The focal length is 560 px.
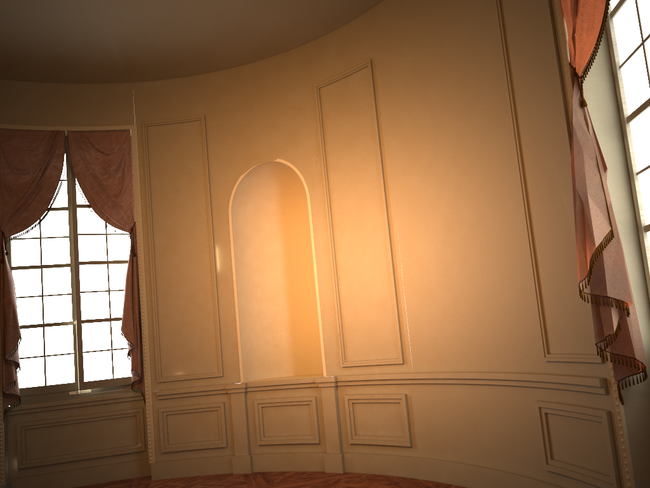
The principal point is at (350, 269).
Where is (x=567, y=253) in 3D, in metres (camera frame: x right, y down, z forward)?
(1.31, -0.10, 3.41)

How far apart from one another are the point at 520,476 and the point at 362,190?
2.80 meters

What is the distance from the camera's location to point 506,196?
3979 millimetres

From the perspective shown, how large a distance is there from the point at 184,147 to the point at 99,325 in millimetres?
2115

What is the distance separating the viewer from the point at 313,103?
5691mm

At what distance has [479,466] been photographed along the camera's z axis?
4.32 metres

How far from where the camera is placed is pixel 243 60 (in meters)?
5.99

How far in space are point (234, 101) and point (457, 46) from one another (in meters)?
2.68

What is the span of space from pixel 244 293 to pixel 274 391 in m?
1.09

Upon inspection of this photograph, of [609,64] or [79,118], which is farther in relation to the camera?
[79,118]

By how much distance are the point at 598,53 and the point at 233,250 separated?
392 centimetres

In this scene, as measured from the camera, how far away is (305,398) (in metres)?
5.51

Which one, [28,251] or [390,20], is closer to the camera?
[390,20]

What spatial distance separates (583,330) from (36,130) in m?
5.70

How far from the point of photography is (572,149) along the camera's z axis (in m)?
3.11

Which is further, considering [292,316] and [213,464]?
[292,316]

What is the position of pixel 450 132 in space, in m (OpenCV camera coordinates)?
(0.80, -1.10, 4.51)

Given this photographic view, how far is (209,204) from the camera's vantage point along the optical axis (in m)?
6.01

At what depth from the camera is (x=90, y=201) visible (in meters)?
6.02

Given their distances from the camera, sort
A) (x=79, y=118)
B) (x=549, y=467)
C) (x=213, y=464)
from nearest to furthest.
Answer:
(x=549, y=467), (x=213, y=464), (x=79, y=118)

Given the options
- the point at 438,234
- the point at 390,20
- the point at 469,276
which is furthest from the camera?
the point at 390,20

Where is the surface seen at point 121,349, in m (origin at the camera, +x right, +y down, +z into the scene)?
(-2.46, 0.86, 6.04)

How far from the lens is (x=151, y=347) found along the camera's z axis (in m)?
5.90
